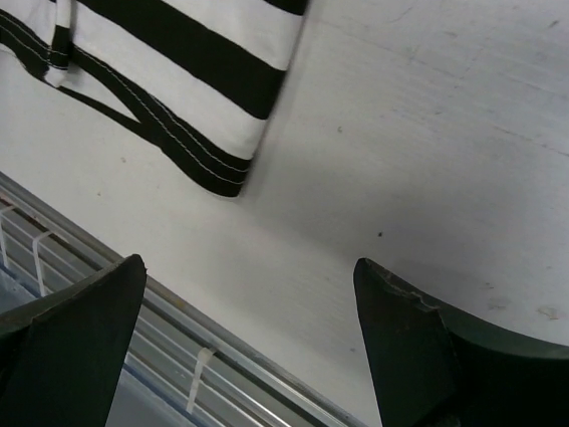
Input: how far is the hand from the striped fabric near 181,57 at the finger tips
Reply in plain English.
Output: Approximately 95 mm.
